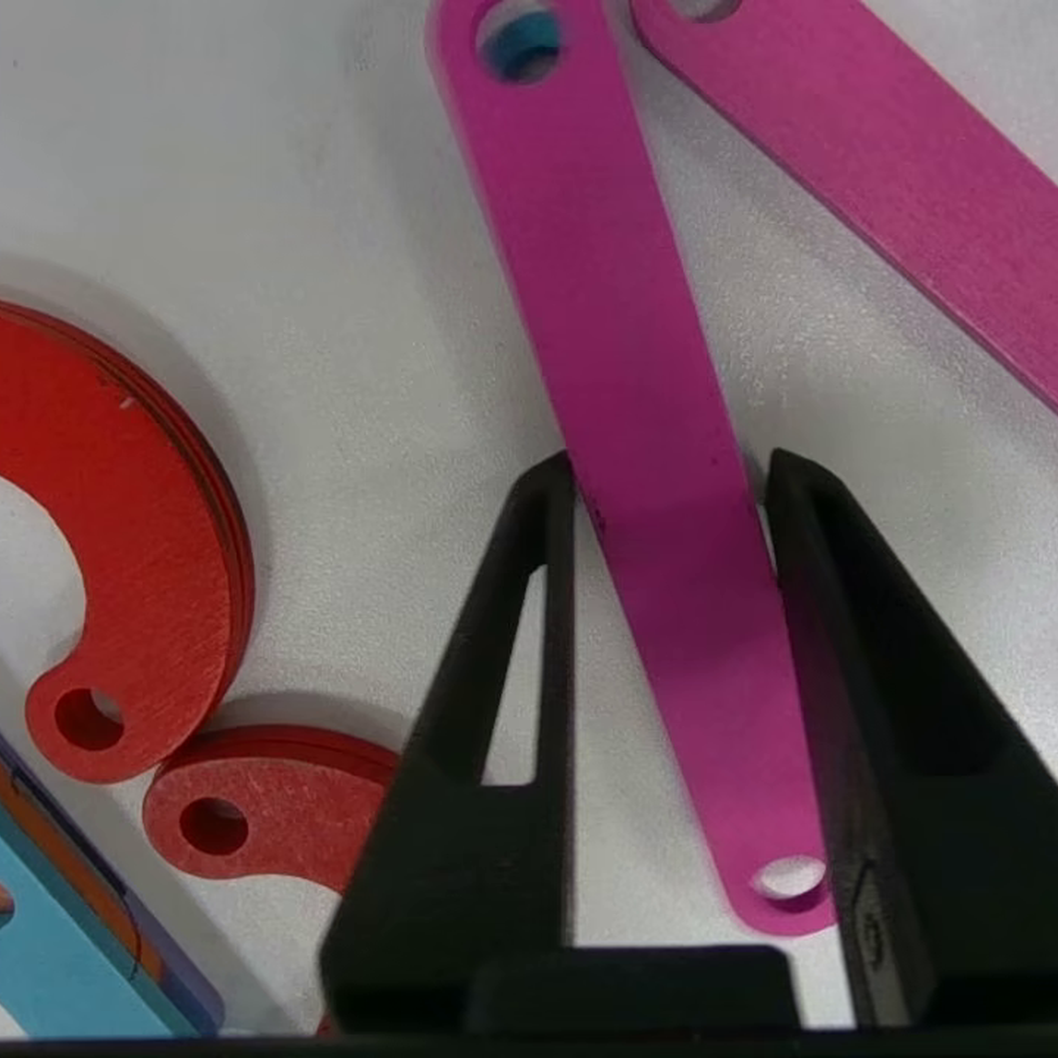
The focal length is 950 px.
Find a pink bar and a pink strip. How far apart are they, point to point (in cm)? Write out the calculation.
Pink bar: at (550, 137), depth ~ 10.3 cm
Pink strip: at (819, 83), depth ~ 10.6 cm
Difference across the image ~ 3.1 cm
Depth difference = 10.6 - 10.3 = 0.3 cm
Straight-line distance = sqrt(difference across the image**2 + depth difference**2) = sqrt(3.1**2 + 0.3**2) = 3.1 cm
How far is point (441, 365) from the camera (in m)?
0.122
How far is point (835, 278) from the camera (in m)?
0.118
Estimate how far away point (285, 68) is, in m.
0.112
